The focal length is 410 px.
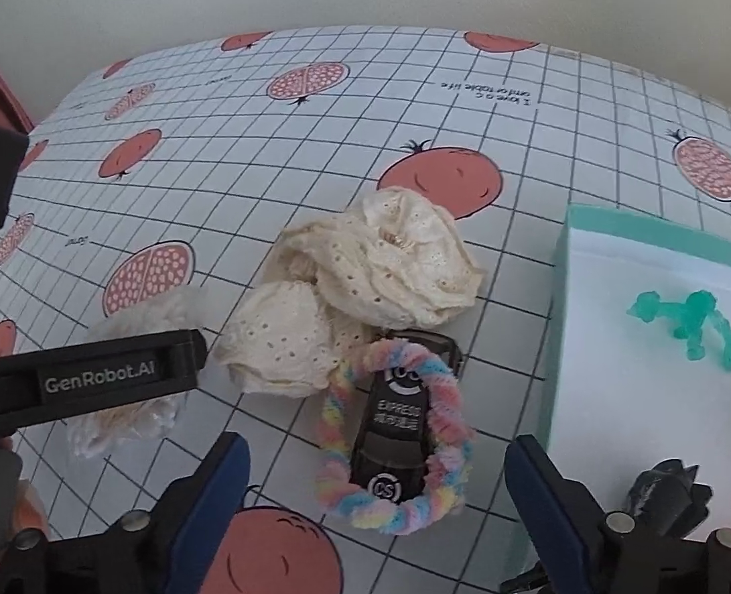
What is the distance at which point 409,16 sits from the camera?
385mm

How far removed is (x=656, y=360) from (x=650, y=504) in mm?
70

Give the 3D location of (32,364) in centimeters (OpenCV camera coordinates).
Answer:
(-8.9, 1.6, 8.2)

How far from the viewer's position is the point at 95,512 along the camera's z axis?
156mm

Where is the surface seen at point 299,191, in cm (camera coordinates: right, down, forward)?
(-3.9, -6.3, 23.9)

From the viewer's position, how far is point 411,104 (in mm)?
269

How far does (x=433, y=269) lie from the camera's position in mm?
159

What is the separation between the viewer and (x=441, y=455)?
11.9 centimetres

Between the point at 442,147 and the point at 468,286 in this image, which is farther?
the point at 442,147

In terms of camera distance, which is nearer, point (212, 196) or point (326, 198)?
point (326, 198)

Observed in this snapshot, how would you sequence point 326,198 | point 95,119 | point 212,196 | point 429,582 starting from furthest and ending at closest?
1. point 95,119
2. point 212,196
3. point 326,198
4. point 429,582

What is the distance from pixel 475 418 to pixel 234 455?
9.8 cm

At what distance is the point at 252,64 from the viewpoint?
364mm

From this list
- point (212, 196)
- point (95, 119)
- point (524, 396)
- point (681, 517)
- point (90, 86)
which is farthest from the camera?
point (90, 86)

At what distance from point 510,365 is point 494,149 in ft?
0.455

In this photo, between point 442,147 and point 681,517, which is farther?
point 442,147

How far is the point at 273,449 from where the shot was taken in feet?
0.531

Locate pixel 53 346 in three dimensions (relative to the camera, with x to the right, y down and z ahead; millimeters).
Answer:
(-211, 29, 219)

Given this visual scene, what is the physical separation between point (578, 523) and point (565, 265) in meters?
0.107

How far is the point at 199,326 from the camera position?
201mm

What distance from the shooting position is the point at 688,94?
0.798ft

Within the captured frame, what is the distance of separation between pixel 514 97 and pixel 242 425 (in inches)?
10.71

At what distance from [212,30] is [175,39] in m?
0.088
